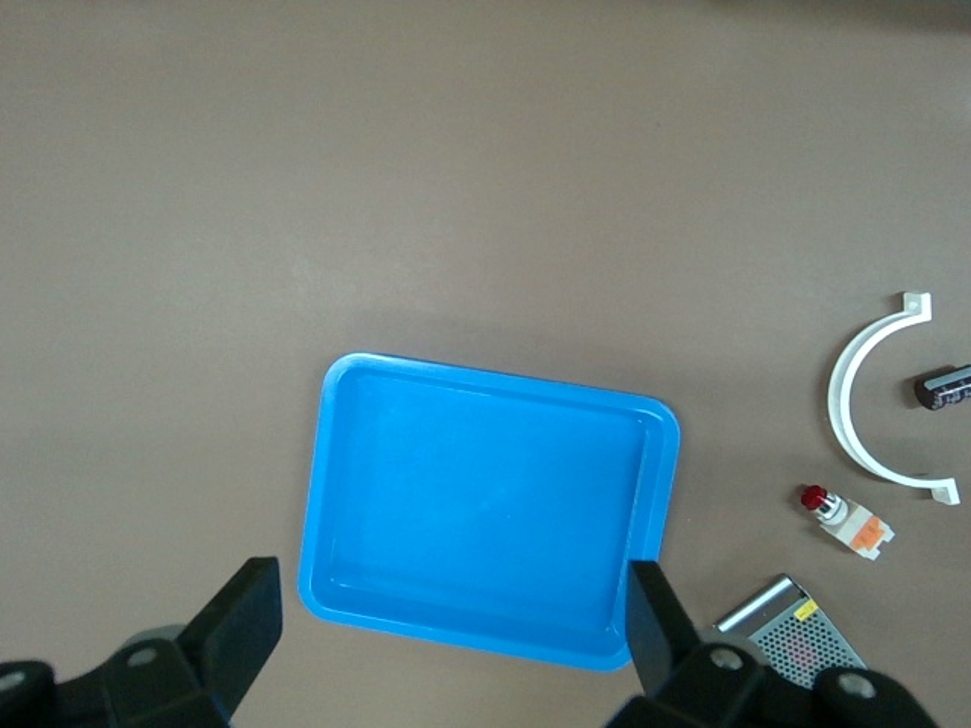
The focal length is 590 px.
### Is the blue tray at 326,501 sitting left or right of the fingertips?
Pretty sure it's left.

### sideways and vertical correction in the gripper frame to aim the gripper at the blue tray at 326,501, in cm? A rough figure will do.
Shift 15 centimetres left and 10 centimetres down.

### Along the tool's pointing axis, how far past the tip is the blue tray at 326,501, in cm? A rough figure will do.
The blue tray at 326,501 is 39 centimetres ahead.

